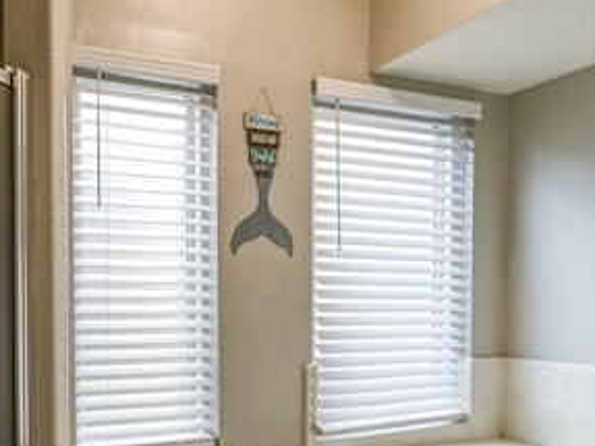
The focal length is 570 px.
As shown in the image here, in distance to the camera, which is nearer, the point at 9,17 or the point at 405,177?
the point at 9,17

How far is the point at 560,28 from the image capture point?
2.40 metres

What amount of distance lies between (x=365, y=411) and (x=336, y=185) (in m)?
1.00

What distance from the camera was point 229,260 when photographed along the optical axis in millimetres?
2275

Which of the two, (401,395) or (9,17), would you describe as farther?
(401,395)

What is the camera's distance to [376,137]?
2.73 metres

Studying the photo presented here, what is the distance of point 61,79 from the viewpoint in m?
1.50

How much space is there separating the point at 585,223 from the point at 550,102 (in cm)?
57

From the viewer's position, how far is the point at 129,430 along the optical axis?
6.55ft

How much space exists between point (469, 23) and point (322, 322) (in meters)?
1.22

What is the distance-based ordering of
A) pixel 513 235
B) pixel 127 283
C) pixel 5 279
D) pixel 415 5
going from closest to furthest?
pixel 5 279, pixel 127 283, pixel 415 5, pixel 513 235

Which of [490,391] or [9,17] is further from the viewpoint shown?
[490,391]

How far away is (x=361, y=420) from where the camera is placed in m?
2.54

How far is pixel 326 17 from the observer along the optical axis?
2.64 meters

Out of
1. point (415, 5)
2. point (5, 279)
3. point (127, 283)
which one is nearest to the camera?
point (5, 279)

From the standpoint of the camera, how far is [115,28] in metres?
2.12

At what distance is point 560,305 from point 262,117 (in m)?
1.56

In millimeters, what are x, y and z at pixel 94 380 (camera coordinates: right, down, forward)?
(-745, 576, 1940)

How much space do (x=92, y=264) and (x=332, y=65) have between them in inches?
52.7

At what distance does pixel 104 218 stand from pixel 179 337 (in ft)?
1.76

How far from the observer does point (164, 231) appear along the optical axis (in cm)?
215

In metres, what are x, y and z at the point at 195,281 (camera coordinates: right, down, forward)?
(-0.41, 0.23, 2.20)

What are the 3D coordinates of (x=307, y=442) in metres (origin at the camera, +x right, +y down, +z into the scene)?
(0.04, 0.94, 2.38)
